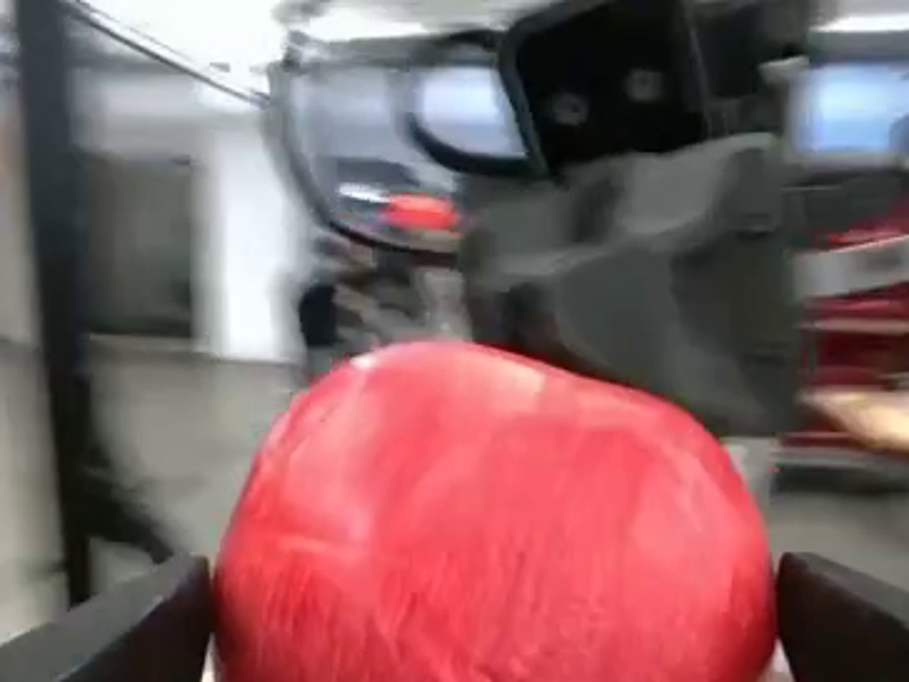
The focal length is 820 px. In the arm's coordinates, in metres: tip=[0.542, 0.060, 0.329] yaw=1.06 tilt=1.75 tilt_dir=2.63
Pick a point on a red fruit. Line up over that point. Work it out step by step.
Red fruit: pixel (495, 633)
Going straight down, the gripper lands at: (490, 586)
Error right in the picture ≈ -0.001 m
Error up in the picture ≈ -0.018 m
Picture right, in the arm's axes = (cos(yaw), sin(yaw)) = (cos(1.06), sin(1.06)) = (0.489, 0.872)
Picture up, in the arm's axes = (-sin(yaw), cos(yaw)) = (-0.872, 0.489)
Move = error right * picture right + error up * picture up = -0.001 * (0.489, 0.872) + (-0.018) * (-0.872, 0.489) = (0.015, -0.010) m
Goal = tip + move = (0.542, 0.060) + (0.015, -0.010) = (0.557, 0.050) m
Distance to move = sqrt(0.015^2 + (-0.010)^2) = 0.018 m
Lined up before the move (within 0.02 m)? 0.018 < 0.02, so yes
